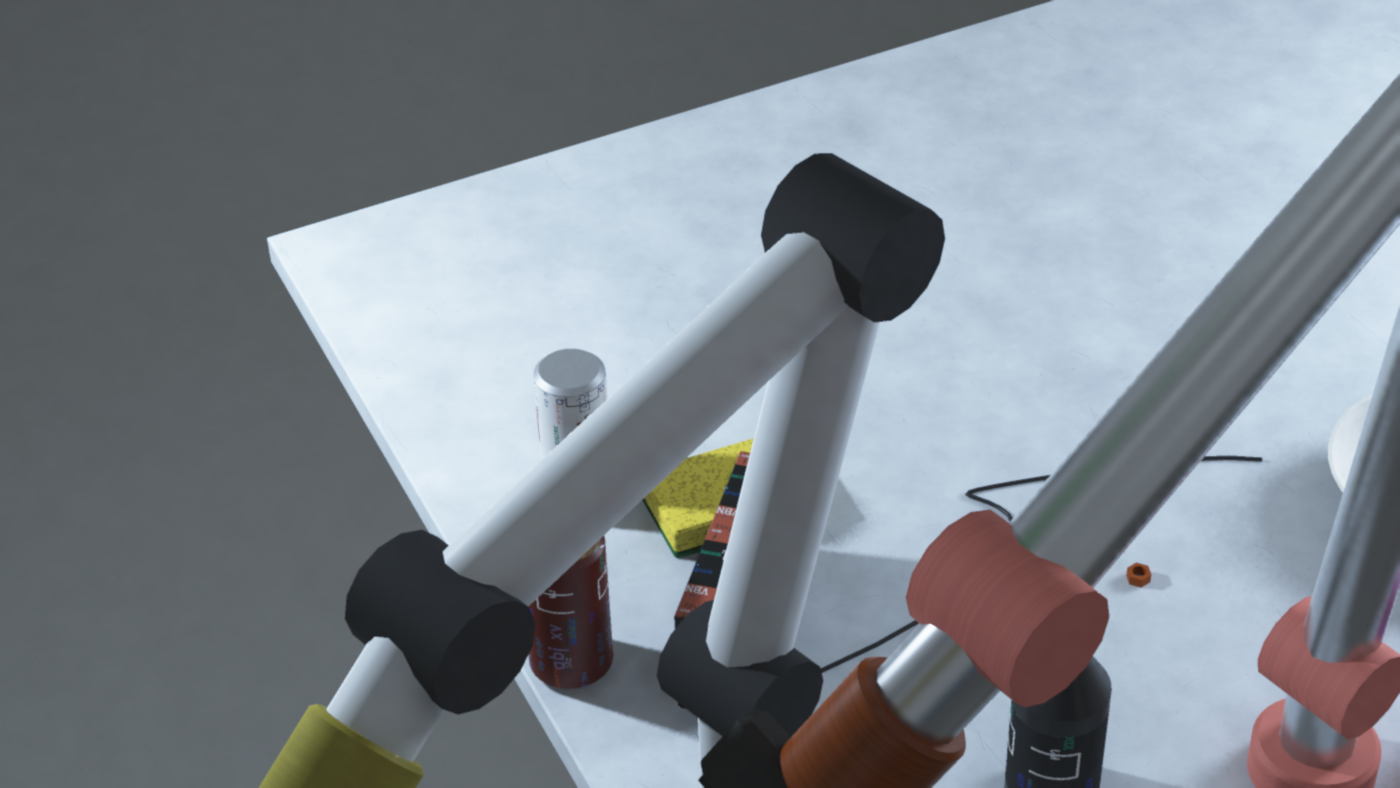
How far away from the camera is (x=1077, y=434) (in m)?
1.965

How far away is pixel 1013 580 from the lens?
1.156 m

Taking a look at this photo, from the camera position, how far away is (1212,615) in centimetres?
181.7

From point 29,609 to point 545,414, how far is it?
4.904ft

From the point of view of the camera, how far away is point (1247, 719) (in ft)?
5.716

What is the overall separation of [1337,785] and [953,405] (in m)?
0.476

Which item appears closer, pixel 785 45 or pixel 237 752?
pixel 237 752

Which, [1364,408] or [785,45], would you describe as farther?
[785,45]

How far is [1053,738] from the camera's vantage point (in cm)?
161.5

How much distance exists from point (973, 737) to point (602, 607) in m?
0.272

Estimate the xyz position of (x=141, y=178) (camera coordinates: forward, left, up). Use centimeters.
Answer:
(379.6, 84.5, 32.6)

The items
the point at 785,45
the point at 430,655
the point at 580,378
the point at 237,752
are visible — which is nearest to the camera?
the point at 430,655

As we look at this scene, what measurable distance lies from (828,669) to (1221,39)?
0.889 metres

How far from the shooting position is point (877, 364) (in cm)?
203.4

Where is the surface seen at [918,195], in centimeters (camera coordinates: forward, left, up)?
(220.2, -19.2, 17.4)

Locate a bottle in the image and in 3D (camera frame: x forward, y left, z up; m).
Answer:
(1061, 735), at (1.612, -0.232, -0.219)

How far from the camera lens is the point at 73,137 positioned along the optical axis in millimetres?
3881

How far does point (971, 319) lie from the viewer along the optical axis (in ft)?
6.803
